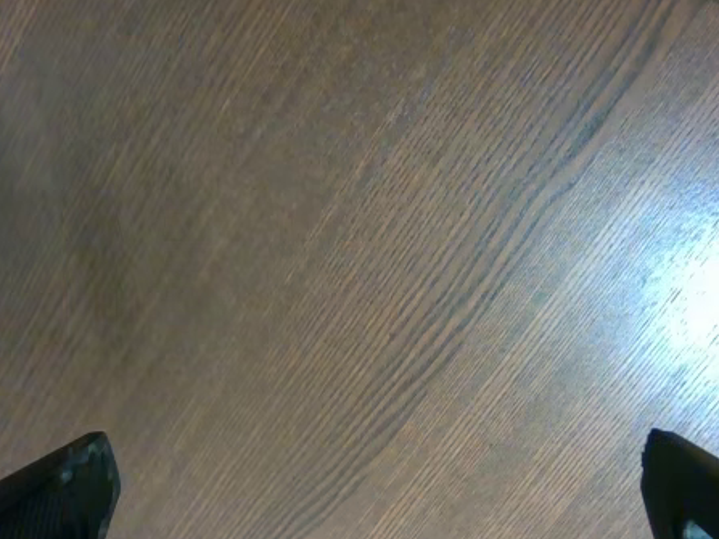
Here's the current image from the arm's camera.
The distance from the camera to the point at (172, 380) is 0.29m.
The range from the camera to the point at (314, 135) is 0.27m.
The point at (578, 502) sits 0.28m from the camera.
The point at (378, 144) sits 0.27m from the camera.
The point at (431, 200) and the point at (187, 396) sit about 0.17m from each other.
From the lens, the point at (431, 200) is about 0.27m away.
